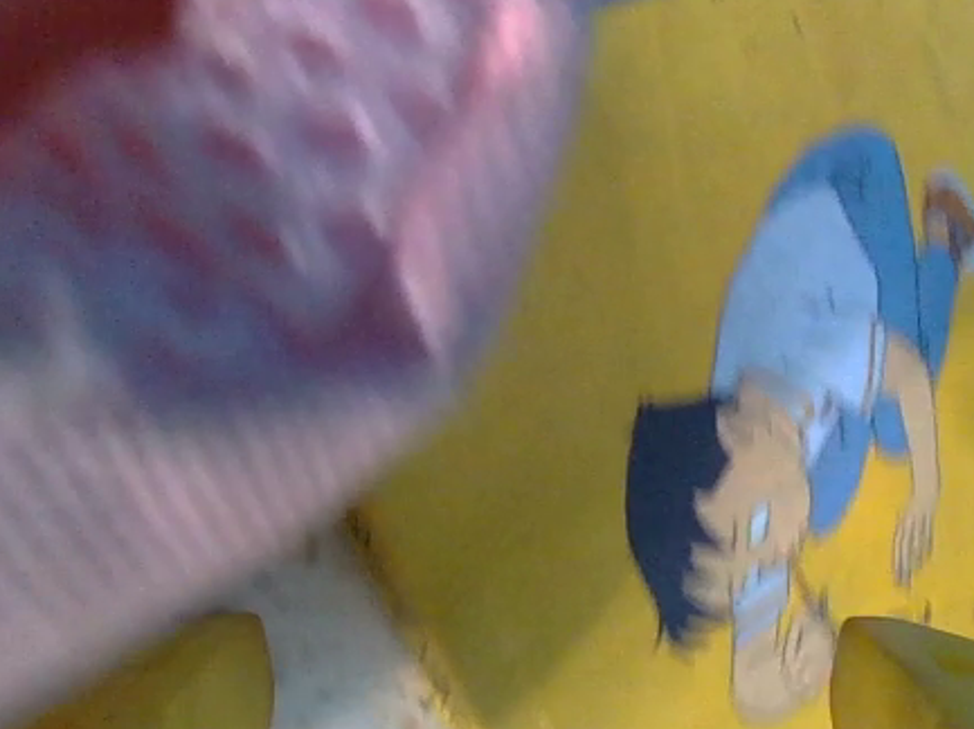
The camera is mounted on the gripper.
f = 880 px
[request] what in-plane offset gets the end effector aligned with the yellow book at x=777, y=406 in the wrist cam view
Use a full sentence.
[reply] The end effector points straight at the yellow book at x=777, y=406 after shifting 3.3 centimeters to the right and 0.7 centimeters up.
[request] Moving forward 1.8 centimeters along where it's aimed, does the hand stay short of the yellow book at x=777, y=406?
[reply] yes
